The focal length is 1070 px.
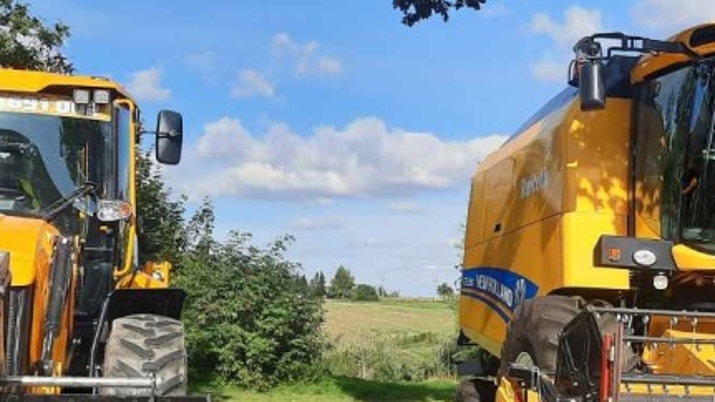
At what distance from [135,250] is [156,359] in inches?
88.4

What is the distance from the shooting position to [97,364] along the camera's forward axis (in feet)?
23.0

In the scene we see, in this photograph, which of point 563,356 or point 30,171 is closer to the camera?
point 563,356

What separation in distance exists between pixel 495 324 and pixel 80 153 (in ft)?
13.6

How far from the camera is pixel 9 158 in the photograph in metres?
7.60

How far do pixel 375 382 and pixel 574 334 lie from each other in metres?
15.3

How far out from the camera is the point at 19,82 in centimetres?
786

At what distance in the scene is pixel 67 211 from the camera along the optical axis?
7.43 metres

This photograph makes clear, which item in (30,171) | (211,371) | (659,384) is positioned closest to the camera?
(659,384)

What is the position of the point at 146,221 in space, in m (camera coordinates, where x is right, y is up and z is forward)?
(-3.48, -0.36, 18.69)

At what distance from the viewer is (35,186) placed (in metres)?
7.57

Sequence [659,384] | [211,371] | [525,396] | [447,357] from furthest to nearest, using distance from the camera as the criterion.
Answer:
[447,357]
[211,371]
[525,396]
[659,384]

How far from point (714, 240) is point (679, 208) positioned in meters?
0.35

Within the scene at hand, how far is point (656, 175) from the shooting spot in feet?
25.3

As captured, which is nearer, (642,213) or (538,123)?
(642,213)

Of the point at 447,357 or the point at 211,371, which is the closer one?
the point at 211,371

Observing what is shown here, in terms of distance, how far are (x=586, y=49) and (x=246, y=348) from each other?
12065mm

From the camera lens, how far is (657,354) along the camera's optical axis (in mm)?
6841

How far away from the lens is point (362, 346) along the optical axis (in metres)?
22.8

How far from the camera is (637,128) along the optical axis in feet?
26.1

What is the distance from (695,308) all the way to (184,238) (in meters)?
14.0

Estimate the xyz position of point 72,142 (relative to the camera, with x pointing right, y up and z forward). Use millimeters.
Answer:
(-1947, 404, 7810)

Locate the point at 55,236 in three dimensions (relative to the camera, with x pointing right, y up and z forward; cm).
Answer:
(-167, -20, 632)
